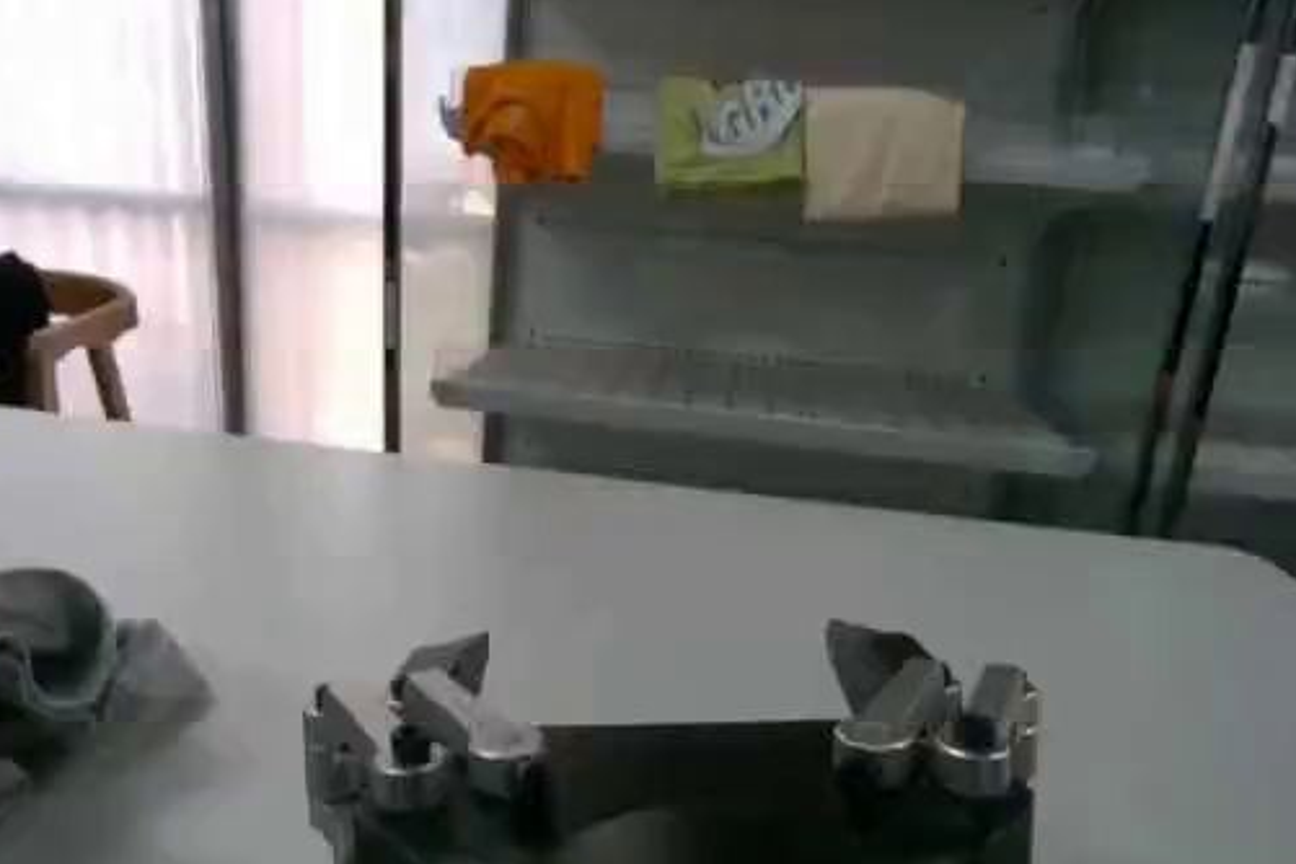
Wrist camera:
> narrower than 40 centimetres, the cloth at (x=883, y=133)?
yep
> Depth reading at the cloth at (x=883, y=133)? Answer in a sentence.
The camera is separated from the cloth at (x=883, y=133) by 105.5 centimetres.
